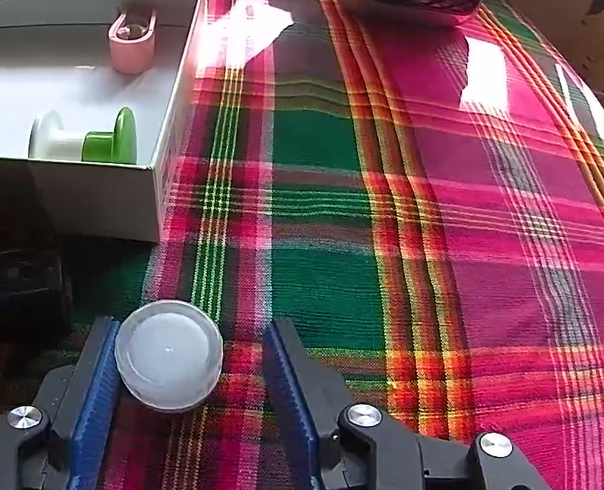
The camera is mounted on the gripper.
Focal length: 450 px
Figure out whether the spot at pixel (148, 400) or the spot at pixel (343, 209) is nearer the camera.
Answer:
The spot at pixel (148, 400).
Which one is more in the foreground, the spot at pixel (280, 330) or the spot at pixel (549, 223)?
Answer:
The spot at pixel (280, 330).
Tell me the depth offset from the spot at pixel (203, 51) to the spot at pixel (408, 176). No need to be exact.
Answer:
-0.03m.
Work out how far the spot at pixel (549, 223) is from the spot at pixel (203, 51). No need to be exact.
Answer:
0.19m.
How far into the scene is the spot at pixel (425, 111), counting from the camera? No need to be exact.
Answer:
0.22m.
